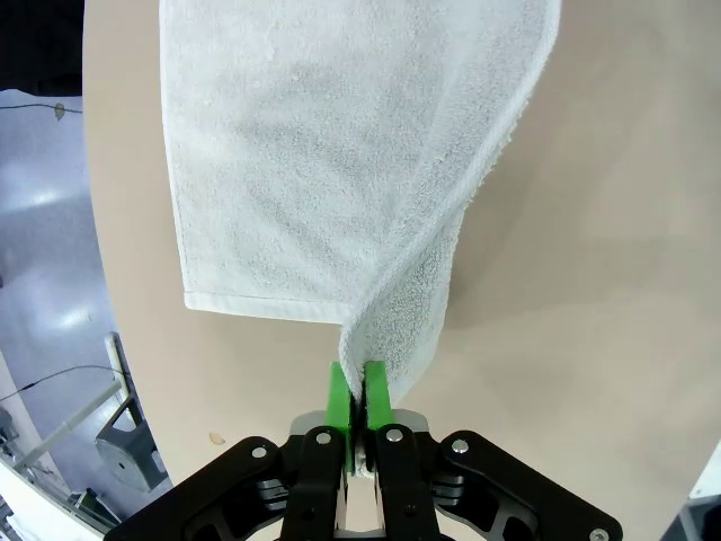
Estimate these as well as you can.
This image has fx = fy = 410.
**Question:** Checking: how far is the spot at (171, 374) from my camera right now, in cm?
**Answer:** 36.3

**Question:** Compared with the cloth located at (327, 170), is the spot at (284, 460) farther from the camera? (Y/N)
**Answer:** N

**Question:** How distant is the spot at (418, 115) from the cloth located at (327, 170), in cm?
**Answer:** 6.8

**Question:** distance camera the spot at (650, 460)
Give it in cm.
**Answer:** 26.8

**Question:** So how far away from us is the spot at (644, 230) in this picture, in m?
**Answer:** 0.217

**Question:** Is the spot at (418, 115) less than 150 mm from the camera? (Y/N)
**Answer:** N

